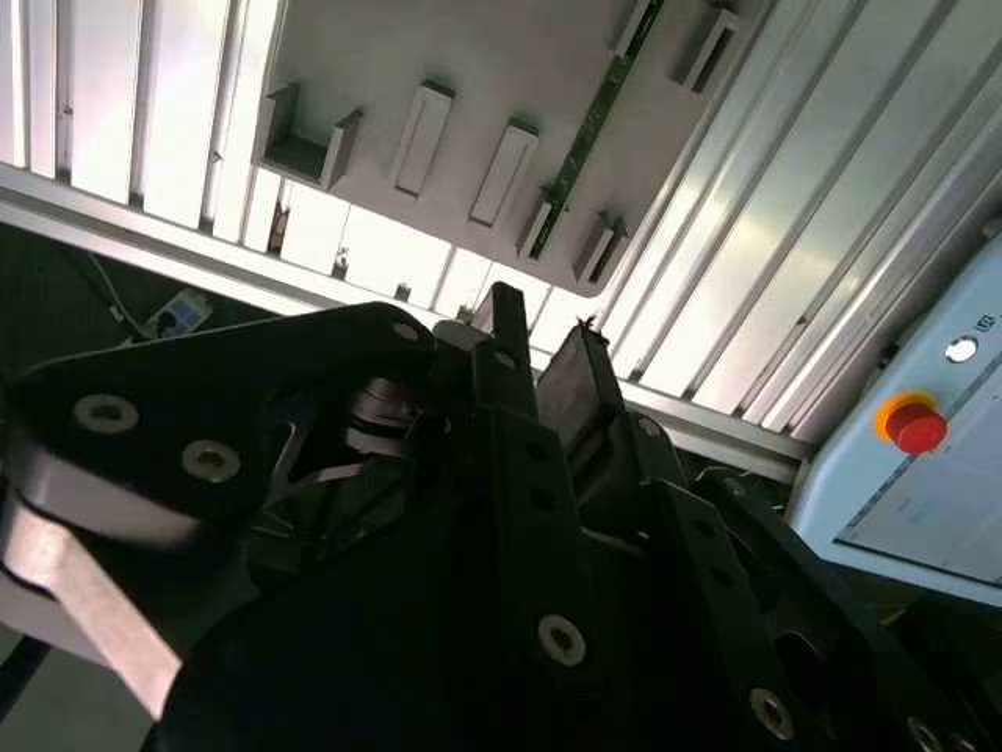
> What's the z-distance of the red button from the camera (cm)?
35.1cm.
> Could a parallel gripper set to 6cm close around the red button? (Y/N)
Y.
